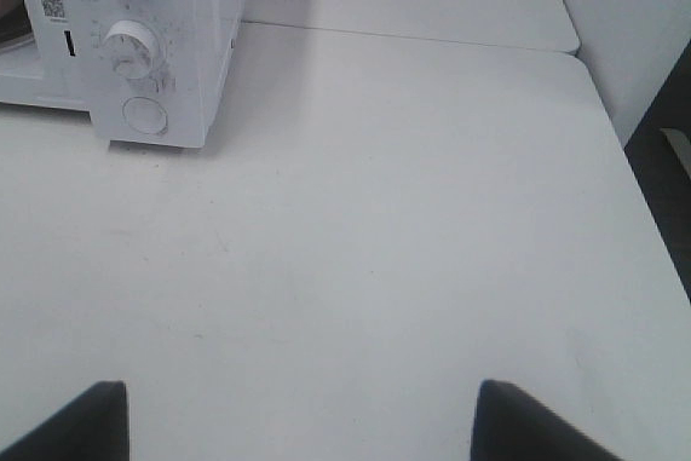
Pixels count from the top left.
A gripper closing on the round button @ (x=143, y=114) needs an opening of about 3.5 centimetres.
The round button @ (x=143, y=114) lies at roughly 49.3 centimetres from the camera.
